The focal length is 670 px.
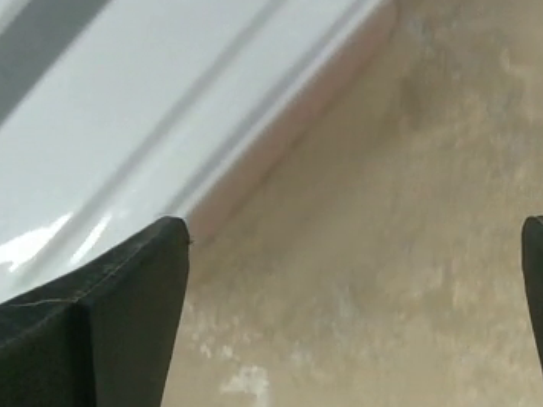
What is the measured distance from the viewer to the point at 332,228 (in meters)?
0.428

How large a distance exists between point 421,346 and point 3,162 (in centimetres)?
25.5

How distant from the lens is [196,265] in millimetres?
453

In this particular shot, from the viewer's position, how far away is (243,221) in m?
0.444

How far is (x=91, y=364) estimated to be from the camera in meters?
0.101

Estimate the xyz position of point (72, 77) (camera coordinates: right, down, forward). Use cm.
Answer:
(-8.8, -5.7, 30.8)

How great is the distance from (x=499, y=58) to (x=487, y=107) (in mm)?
33

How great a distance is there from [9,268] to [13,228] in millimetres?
17

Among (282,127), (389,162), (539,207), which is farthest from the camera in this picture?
(389,162)

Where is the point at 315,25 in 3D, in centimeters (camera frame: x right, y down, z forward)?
(1.9, -7.6, 28.0)

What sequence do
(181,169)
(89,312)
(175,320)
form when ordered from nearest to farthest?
(89,312)
(175,320)
(181,169)

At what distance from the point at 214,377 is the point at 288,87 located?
230 millimetres

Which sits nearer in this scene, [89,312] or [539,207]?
[89,312]

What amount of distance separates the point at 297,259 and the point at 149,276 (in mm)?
312

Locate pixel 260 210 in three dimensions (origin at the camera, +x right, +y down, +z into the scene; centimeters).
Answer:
(-0.6, 0.4, 44.1)

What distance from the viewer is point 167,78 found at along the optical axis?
29.5 cm

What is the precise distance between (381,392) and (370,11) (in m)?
0.241

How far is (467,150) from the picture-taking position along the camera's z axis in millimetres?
406

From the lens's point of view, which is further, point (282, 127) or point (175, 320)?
point (282, 127)

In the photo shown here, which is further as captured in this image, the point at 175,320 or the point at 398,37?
the point at 398,37

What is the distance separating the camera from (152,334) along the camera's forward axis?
0.129 metres

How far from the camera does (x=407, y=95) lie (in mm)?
418

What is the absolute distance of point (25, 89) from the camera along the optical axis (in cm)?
31.4
